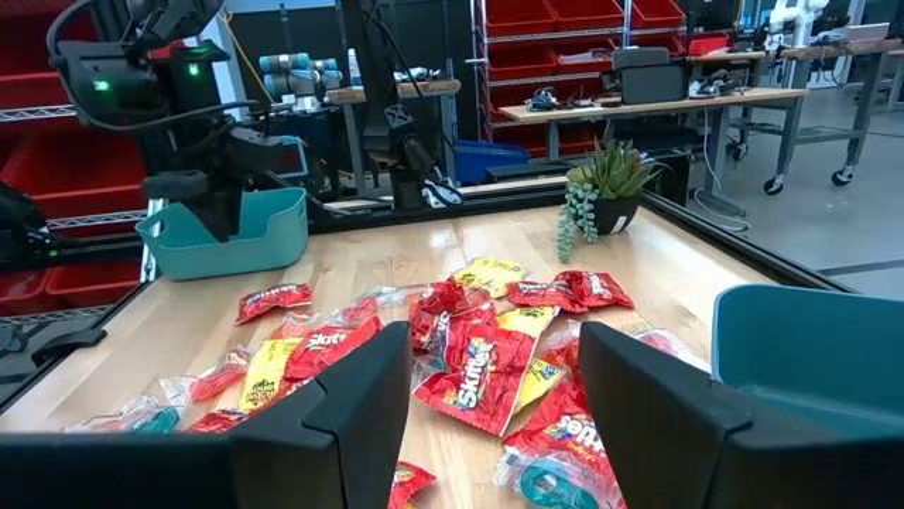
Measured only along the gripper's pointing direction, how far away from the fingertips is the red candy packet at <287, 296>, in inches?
14.4
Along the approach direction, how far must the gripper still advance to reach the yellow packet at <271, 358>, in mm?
238
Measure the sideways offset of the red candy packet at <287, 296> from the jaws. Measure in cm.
19.8 left
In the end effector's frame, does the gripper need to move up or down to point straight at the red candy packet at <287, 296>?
down
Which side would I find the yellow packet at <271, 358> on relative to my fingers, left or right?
left
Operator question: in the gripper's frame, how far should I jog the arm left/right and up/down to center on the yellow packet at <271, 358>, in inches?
6.6 left, 6.3 down
